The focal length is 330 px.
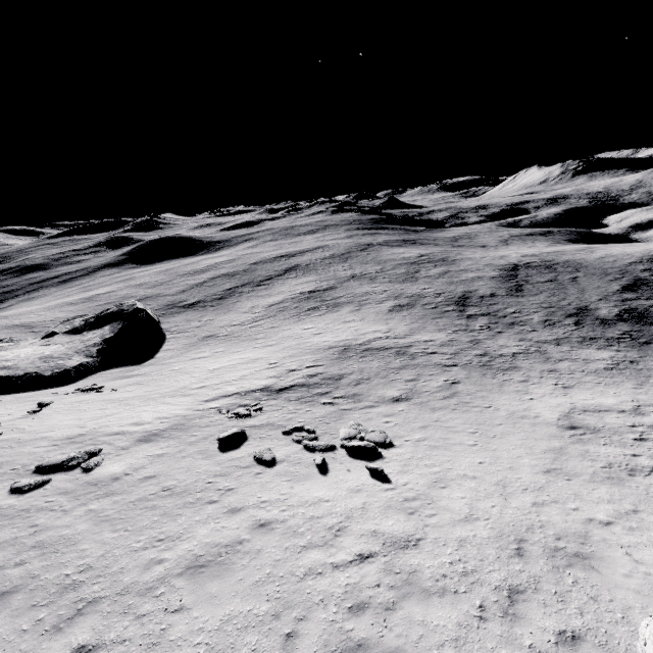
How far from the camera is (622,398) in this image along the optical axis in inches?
727

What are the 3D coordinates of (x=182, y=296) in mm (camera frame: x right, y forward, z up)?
(-29295, 66250, 6107)

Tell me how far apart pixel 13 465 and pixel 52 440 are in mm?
2157

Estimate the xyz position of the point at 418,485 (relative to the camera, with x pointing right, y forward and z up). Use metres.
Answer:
(3.11, 10.98, -5.34)

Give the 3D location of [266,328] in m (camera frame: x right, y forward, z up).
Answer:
(-7.41, 40.53, -0.19)

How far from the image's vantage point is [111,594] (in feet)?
24.2

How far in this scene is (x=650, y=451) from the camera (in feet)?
43.2

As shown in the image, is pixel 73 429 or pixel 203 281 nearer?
pixel 73 429

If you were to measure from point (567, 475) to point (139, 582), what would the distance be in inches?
528

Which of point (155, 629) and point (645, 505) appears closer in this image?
point (155, 629)

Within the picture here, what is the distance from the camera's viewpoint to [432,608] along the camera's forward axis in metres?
6.79

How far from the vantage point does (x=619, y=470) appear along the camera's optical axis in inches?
464

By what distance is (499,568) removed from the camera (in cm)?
768

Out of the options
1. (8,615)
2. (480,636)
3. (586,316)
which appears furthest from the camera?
(586,316)

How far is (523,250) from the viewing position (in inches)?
2901

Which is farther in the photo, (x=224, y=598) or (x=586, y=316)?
(x=586, y=316)

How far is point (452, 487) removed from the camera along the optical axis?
10.8 meters

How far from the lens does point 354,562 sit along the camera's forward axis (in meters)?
7.92

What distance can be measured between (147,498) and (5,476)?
622cm

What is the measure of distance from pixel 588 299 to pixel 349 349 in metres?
29.7

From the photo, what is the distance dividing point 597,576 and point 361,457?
23.8ft

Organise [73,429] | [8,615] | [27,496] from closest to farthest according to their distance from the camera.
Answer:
[8,615]
[27,496]
[73,429]

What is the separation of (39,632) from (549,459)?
15.5 metres
